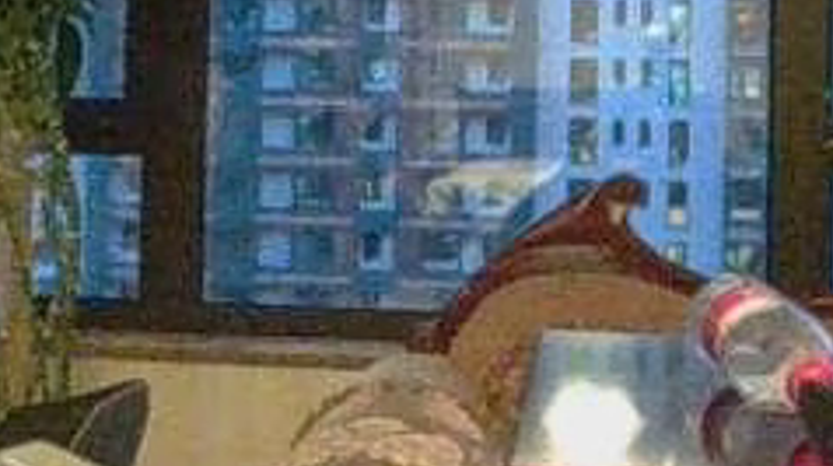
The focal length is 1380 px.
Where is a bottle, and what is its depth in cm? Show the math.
Pixel: (747, 331)
Edge pixels: (729, 378), (801, 306)
Size in the image = sqrt((801 - 729)^2 + (378 - 306)^2) = 102 px
Actual size ≈ 6.4 cm
Depth = focal length * actual size / size in the image = 1380 * 6.4 / 102 = 86.6 cm
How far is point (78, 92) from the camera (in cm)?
299.6
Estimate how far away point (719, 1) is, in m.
2.952
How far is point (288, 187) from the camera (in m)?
3.027
